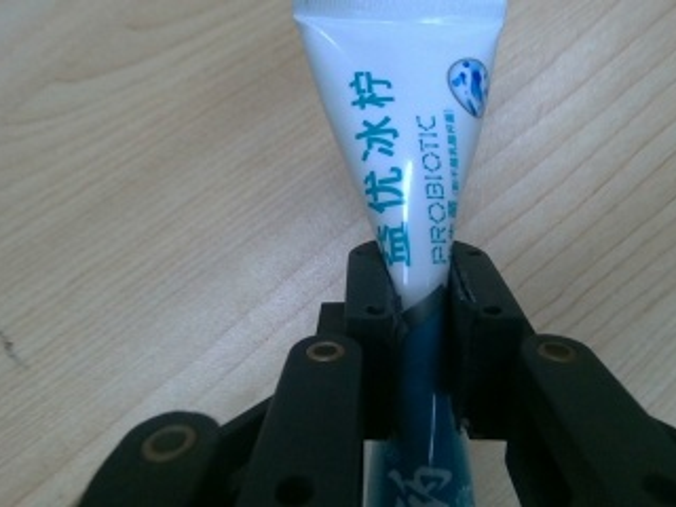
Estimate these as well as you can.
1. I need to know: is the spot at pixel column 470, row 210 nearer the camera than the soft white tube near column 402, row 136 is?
No.
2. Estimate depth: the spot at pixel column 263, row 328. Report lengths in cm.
14.5 centimeters.
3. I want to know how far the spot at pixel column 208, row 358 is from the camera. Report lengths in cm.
14.6 centimeters.
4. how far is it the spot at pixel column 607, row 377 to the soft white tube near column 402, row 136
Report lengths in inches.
2.0 inches.
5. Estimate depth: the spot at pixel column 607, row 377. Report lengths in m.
0.063 meters.
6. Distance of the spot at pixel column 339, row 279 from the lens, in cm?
14.4 centimeters.
